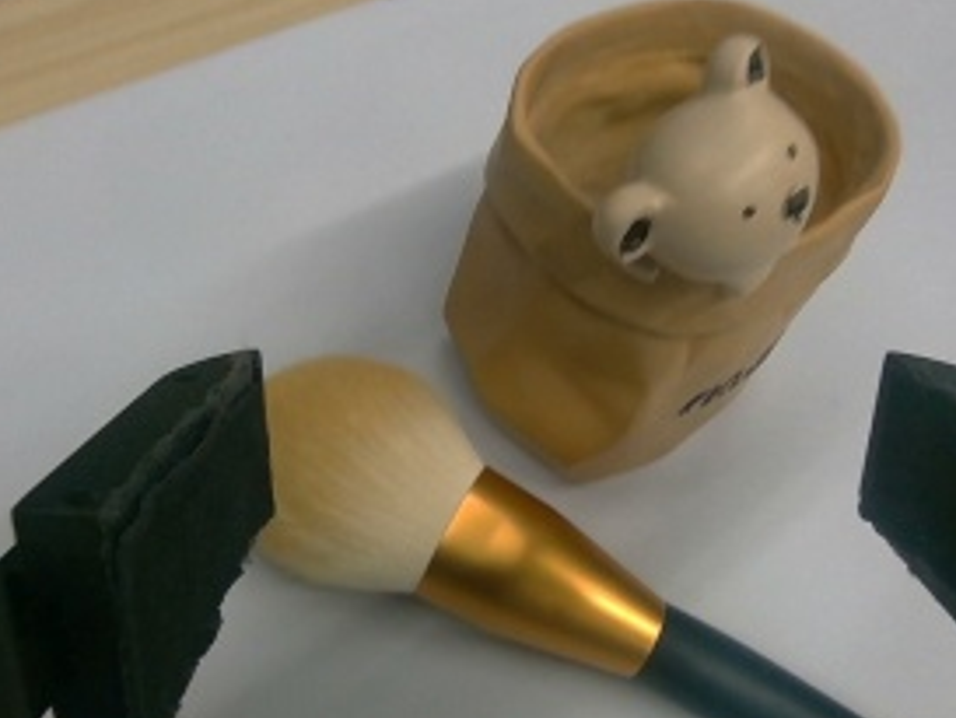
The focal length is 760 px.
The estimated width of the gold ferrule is 0.024 m.
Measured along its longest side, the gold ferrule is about 0.047 m.
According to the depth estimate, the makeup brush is 0.148 m from the camera.
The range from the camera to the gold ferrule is 0.150 m.
